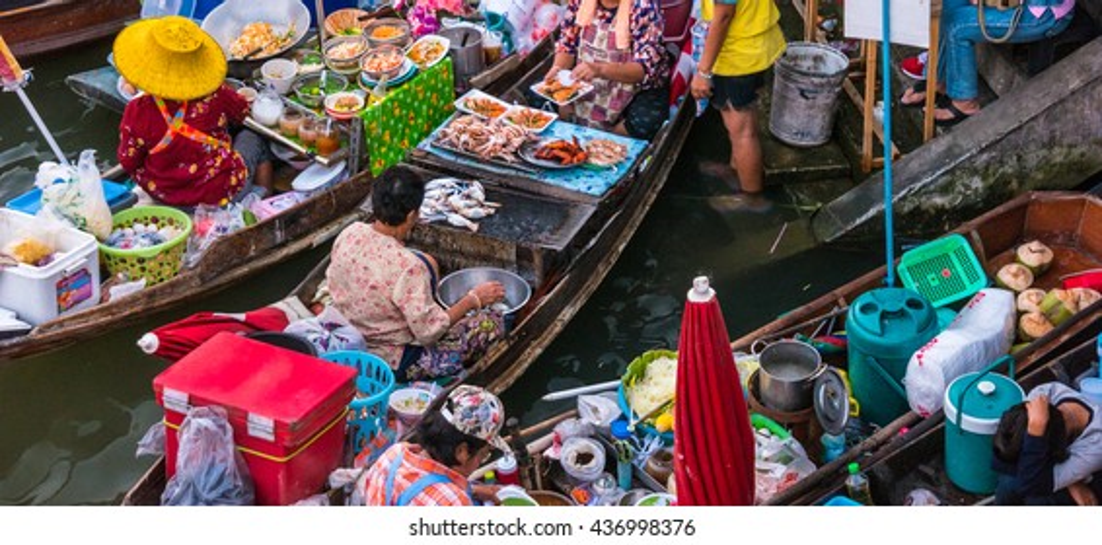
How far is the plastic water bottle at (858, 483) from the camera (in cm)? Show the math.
Opposite edges: (854, 461), (863, 505)
Physical span ≈ 19.9 cm
Apparent span = √((863 - 854)² + (505 - 461)²) = 45 px
Focal length ≈ 1250 px
Depth = focal length × physical span / apparent span = 1250 × 19.9 / 45 = 552.8 cm
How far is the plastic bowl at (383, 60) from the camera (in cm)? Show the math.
Opposite edges: (361, 62), (404, 62)
Physical span ≈ 31.9 cm
Apparent span = 404 - 361 = 43 px
Depth = focal length × physical span / apparent span = 1250 × 31.9 / 43 = 927.3 cm
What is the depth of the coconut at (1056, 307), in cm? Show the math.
Opposite edges: (1043, 315), (1072, 294)
Physical span ≈ 18.8 cm
Apparent span = √((1072 - 1043)² + (315 - 294)²) = 36 px
Depth = focal length × physical span / apparent span = 1250 × 18.8 / 36 = 652.8 cm
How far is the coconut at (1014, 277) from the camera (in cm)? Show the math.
Opposite edges: (994, 277), (1034, 277)
Physical span ≈ 22.4 cm
Apparent span = 1034 - 994 = 40 px
Depth = focal length × physical span / apparent span = 1250 × 22.4 / 40 = 700.0 cm
